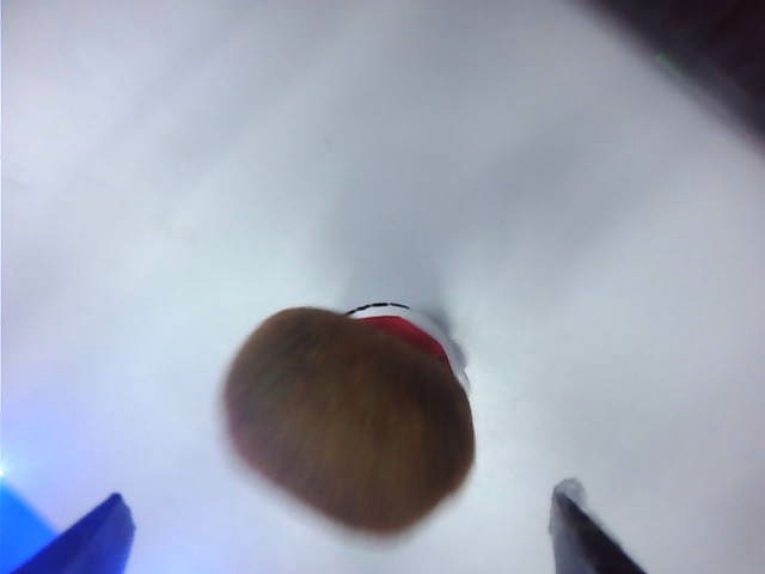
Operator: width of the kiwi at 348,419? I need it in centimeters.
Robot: 4.8 cm
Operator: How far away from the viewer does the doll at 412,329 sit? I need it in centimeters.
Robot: 19.5 cm
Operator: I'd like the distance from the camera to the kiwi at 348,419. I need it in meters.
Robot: 0.131 m
